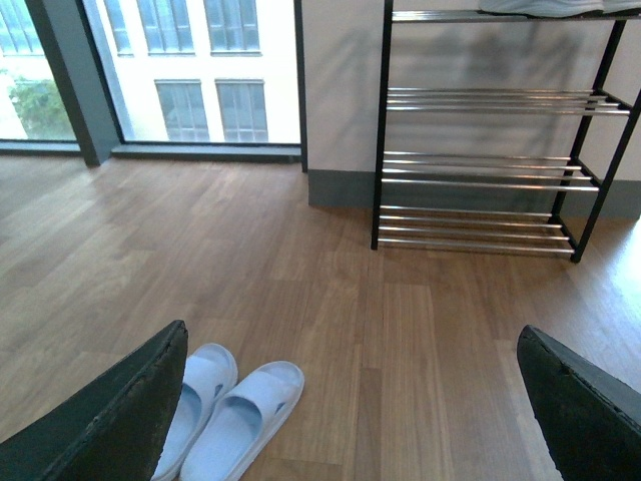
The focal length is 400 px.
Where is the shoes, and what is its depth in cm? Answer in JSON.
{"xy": [240, 422], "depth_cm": 62.5}
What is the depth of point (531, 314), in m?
0.815
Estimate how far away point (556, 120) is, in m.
0.969
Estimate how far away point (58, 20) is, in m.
1.416
